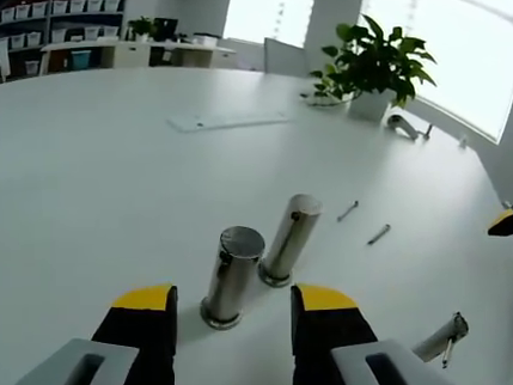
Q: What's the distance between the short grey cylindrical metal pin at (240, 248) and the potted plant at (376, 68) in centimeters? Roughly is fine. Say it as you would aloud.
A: eighty-two centimetres
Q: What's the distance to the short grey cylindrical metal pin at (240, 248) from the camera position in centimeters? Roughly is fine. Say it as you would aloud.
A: ten centimetres
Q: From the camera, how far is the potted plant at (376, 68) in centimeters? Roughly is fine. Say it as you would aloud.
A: sixty-six centimetres
